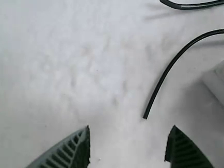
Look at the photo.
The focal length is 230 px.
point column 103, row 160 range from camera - 16.3 cm
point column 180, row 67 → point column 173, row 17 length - 4.4 cm
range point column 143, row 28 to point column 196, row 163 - 12.5 cm
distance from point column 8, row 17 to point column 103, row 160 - 14.6 cm
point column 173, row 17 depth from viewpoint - 19.7 cm
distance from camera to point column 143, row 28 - 19.5 cm
